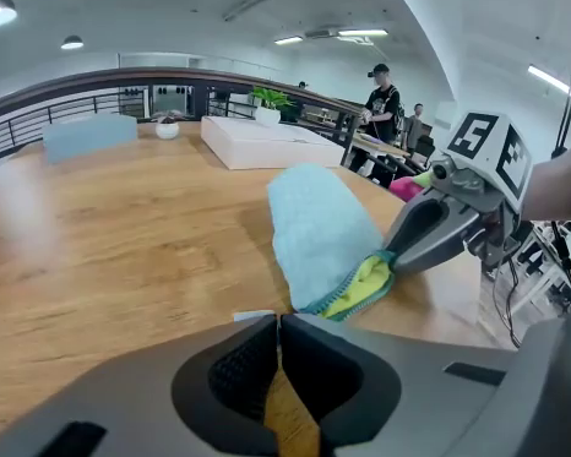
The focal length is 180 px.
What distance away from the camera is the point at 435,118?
3150 mm

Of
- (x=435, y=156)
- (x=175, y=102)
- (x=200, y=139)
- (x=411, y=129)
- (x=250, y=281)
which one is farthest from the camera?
(x=175, y=102)

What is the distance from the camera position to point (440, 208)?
0.174 meters

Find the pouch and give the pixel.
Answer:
[314,233]

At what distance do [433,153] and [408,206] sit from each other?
4.897m

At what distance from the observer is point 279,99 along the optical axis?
0.386m

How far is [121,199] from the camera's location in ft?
0.641

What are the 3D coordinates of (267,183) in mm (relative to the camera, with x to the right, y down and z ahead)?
(-31, -79, 317)

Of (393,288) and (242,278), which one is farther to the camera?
(393,288)

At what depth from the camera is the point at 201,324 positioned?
0.380 feet

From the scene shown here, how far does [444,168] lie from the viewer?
0.529ft

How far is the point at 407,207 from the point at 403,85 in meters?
5.335

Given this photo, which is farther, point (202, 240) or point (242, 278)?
point (202, 240)

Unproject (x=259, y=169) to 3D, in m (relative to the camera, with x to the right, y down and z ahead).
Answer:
(-0.052, -0.118, 0.359)

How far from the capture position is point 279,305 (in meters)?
0.143

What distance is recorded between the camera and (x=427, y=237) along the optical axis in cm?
16.0

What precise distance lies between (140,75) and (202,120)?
0.502m

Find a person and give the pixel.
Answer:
[381, 110]

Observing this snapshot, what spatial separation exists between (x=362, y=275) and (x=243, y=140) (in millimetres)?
287
